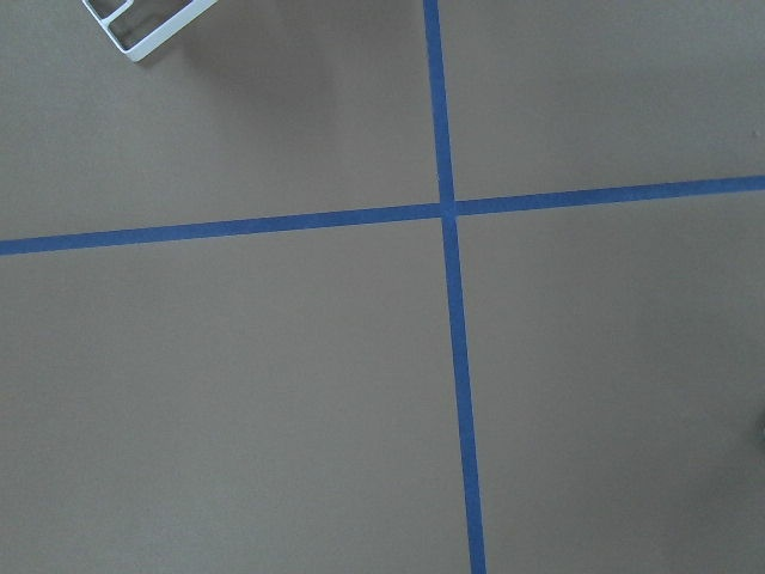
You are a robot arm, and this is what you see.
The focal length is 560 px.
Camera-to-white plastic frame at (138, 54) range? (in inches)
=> 15
